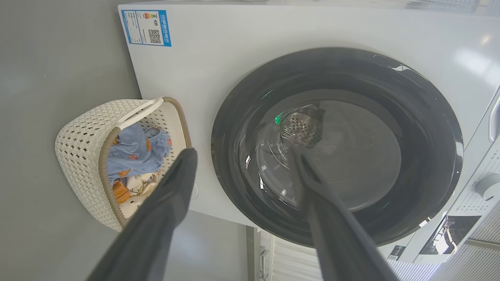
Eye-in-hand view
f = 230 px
**Question:** Before I do anything, I need to know how wide the blue label sticker at pixel (145, 22) is. Tell me briefly.
**Answer:** Around 6.7cm across.

**Question:** Please tell me whether the basket at pixel (86, 136) or the light blue garment at pixel (130, 157) is farther from the camera. Tell me briefly.
**Answer:** The light blue garment is more distant.

**Question:** Which is farther from the spot the photo was taken from, the washing machine at pixel (376, 78) or the blue label sticker at pixel (145, 22)? Tell me briefly.
**Answer:** The blue label sticker, it's more distant.

